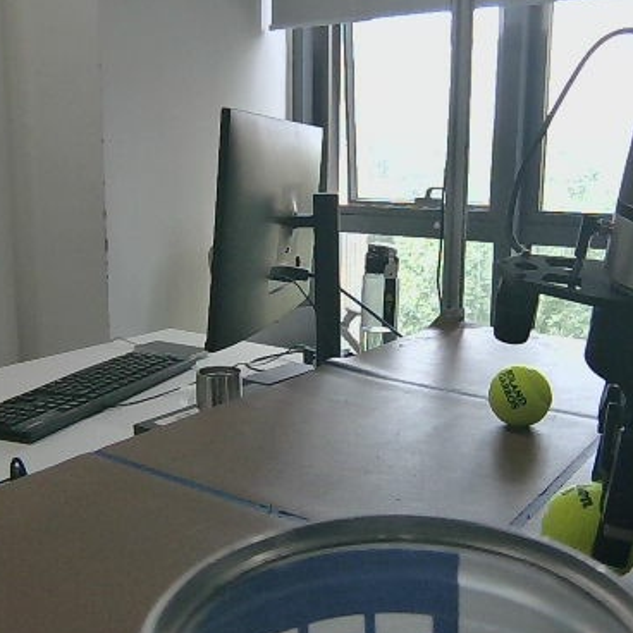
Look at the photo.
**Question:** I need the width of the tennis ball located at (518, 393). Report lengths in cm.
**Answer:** 6.6 cm

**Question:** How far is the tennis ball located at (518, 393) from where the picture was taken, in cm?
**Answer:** 86.3 cm

